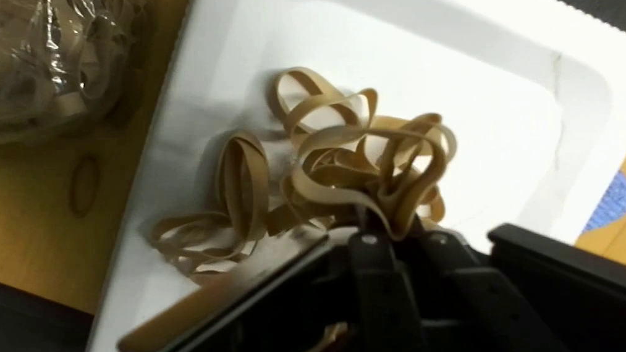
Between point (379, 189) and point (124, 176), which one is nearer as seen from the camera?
point (379, 189)

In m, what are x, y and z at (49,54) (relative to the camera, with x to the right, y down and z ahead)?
(-0.144, -0.067, 0.245)

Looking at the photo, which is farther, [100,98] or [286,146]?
[100,98]

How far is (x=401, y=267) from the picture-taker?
0.123 m

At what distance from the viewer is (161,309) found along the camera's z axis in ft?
0.919

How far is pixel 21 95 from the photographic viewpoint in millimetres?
249

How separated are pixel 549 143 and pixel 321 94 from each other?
141 mm

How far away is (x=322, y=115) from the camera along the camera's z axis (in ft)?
0.785

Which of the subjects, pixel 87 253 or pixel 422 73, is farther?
pixel 87 253

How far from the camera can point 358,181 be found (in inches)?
6.62

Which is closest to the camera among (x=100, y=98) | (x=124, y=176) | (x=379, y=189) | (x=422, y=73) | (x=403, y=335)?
(x=403, y=335)

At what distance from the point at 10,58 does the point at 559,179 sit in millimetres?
318

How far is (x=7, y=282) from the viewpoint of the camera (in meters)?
0.432

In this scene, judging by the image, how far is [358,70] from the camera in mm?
249

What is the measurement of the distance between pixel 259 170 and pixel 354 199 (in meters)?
0.083

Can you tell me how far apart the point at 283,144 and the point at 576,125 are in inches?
6.75

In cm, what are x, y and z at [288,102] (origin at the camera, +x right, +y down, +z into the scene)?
(-1.3, -3.9, 24.3)

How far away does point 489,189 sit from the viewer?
277 millimetres

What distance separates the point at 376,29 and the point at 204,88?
9.7cm

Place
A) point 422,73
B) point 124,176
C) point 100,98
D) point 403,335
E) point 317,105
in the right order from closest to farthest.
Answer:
1. point 403,335
2. point 317,105
3. point 422,73
4. point 100,98
5. point 124,176

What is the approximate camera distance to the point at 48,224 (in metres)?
0.422

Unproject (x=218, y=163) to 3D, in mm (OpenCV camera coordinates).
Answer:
(-53, -7, 251)
